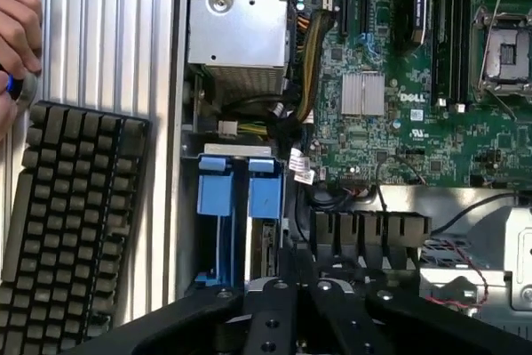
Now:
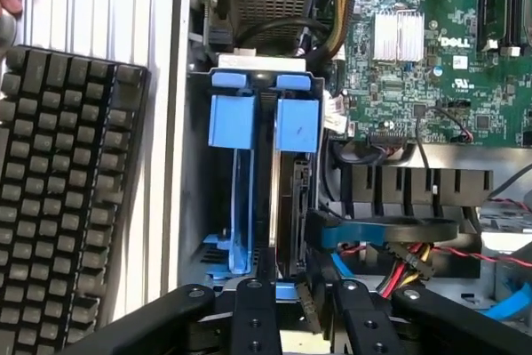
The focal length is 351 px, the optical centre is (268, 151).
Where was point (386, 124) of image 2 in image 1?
[352, 169]
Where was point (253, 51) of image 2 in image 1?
[235, 123]
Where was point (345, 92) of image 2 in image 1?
[317, 142]
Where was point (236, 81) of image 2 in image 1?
[218, 166]
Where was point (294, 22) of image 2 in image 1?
[268, 99]
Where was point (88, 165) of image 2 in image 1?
[100, 205]
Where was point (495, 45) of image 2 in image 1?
[443, 103]
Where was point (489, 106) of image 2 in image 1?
[442, 152]
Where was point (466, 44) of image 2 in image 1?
[422, 99]
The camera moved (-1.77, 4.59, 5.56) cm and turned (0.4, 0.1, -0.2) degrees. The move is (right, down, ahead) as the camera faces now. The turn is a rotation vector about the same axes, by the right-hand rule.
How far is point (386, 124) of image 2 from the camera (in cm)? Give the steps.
In image 1: (352, 169)
Lens distortion: small
With the camera's turn undone = (352, 169) rotated by (-0.4, -0.1, 0.2) degrees = (351, 172)
Disparity in y = 172 - 124 = 48 px
Pixels from centre = 172 - 151 = 21 px
Depth = (focal length * move down - pixels from centre * move ahead) / disparity = (351 * 4.59 - 21 * 5.56) / 48 = (1611.09 - 116.76) / 48 = 1494.33 / 48 = 31.1 cm
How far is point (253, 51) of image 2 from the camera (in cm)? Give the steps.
In image 1: (235, 123)
Lens distortion: small
With the camera's turn undone = (235, 123) rotated by (-0.4, -0.1, 0.2) degrees = (234, 125)
Disparity in y = 125 - 51 = 74 px
Pixels from centre = 125 - 151 = -26 px
Depth = (focal length * move down - pixels from centre * move ahead) / disparity = (351 * 4.59 - (-26) * 5.56) / 74 = (1611.09 - (-144.56)) / 74 = 1755.65 / 74 = 23.7 cm
